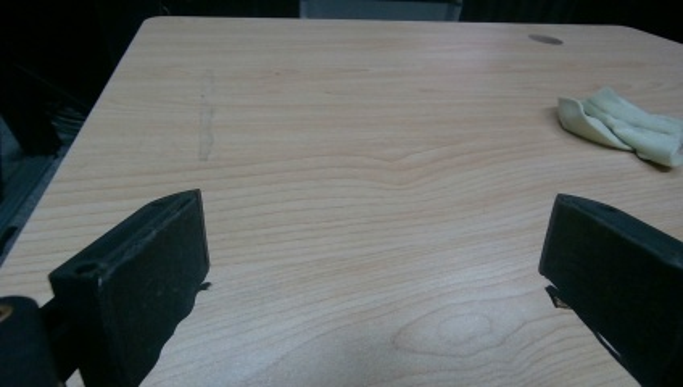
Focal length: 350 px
- Tell me the distance from the viewpoint to the spot at <382, 165>. Report lengths in metres.
- 0.231 m.
- How far is the spot at <84, 192> from me, looking through this camera (metres)?
- 0.191 m.
- Depth to the spot at <458, 273>, please. Report lengths in metres.
- 0.166 m.
- Distance between the spot at <382, 165> and the spot at <606, 149> please
Report lengths in metres.
- 0.185 m.
